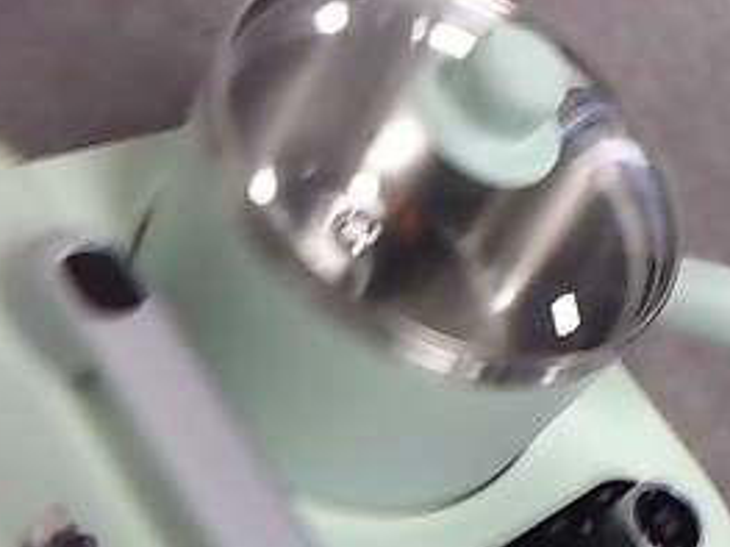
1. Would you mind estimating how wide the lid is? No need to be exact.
152mm
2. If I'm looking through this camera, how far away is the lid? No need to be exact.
372mm
